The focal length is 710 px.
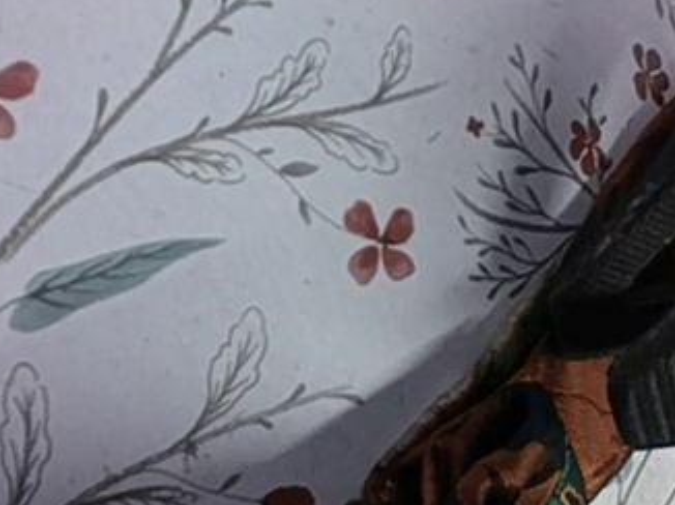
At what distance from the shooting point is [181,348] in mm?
92

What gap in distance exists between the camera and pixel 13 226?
0.082 m

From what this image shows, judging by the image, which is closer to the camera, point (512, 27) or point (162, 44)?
point (162, 44)

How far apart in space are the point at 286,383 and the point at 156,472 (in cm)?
2.3

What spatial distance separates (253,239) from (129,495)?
3.9 centimetres

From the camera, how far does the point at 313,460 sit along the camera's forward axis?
100mm

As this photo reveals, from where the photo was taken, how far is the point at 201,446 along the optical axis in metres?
0.091

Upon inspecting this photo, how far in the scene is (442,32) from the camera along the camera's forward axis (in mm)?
122

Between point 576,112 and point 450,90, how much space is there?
1.37 inches

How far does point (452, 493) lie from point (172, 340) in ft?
0.142

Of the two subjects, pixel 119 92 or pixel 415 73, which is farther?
pixel 415 73

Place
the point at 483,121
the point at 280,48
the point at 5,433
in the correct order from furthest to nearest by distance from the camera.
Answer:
the point at 483,121 → the point at 280,48 → the point at 5,433

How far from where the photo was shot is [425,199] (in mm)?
115

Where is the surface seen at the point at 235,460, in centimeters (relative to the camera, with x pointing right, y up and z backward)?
(-1.4, -2.8, -9.3)

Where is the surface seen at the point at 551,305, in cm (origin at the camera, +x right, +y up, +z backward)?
(3.5, -0.9, -11.4)

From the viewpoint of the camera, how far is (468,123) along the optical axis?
122 mm

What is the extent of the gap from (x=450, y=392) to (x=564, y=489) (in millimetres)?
25

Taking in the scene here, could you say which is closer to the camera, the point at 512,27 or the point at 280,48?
the point at 280,48

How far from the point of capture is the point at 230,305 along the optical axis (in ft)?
0.315

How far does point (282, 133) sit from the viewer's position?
0.338 ft

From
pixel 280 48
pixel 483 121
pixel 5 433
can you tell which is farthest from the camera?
pixel 483 121

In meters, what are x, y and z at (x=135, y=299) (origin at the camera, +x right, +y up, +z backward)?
(-0.026, -0.006, -0.089)
